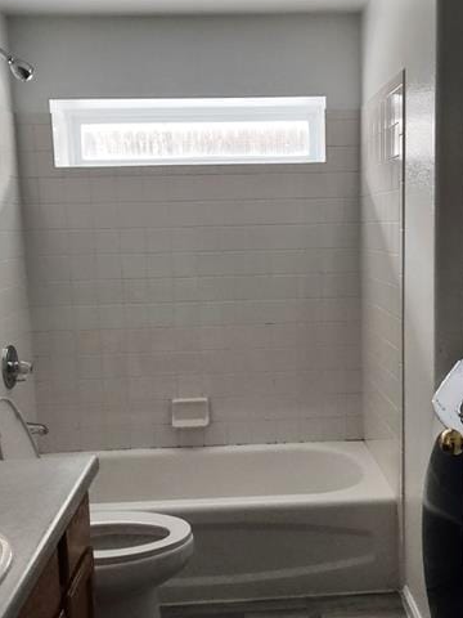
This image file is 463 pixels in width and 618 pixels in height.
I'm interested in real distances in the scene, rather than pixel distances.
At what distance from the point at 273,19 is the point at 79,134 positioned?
1030mm

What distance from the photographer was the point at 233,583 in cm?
282

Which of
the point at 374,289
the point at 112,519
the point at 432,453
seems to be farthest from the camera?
the point at 374,289

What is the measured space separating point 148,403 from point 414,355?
4.92 ft

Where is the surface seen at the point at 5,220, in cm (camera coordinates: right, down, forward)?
(-95, -37, 319)

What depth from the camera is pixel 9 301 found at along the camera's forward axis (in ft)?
10.5

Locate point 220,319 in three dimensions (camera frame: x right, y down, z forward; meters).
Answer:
(-0.05, 0.05, 3.49)

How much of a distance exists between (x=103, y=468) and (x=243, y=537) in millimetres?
883

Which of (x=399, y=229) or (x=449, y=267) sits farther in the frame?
(x=399, y=229)

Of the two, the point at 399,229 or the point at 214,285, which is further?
the point at 214,285

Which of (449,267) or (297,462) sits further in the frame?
(297,462)

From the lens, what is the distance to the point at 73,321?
11.4 feet

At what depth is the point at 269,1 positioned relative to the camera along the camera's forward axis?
315cm

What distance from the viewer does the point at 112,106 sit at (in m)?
3.45

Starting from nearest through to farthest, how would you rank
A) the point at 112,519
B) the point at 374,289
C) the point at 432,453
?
the point at 432,453 < the point at 112,519 < the point at 374,289

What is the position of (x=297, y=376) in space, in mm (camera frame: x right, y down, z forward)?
(319, 325, 3507)

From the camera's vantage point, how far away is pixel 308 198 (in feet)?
11.2

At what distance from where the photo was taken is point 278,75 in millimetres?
3351

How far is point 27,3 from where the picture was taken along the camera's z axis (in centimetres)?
314

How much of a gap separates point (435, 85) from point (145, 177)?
63.6 inches

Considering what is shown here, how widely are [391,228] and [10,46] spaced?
6.09 ft

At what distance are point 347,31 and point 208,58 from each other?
0.64 m

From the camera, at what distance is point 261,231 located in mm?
3440
